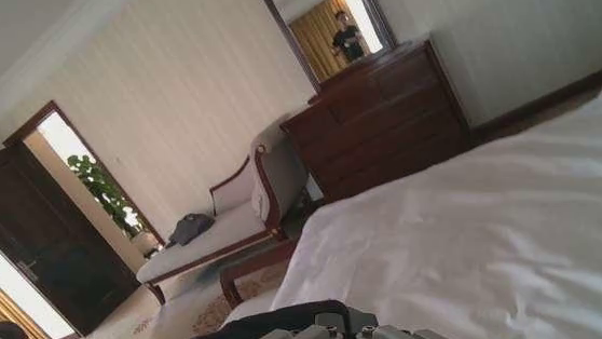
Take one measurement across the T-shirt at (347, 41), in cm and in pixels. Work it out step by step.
Real size ≈ 22.4 cm
Edges: (342, 30), (357, 59)
Size in the image = √((357 − 342)² + (59 − 30)²) = 33 px
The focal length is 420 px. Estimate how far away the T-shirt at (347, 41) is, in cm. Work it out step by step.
Depth = focal length × real size / size in the image = 420 × 22.4 / 33 = 285.1 cm
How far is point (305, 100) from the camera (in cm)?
336.0
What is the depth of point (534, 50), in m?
2.82
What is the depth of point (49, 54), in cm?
363.4
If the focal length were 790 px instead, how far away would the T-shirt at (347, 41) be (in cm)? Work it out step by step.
Depth = focal length × real size / size in the image = 790 × 22.4 / 33 = 536.2 cm
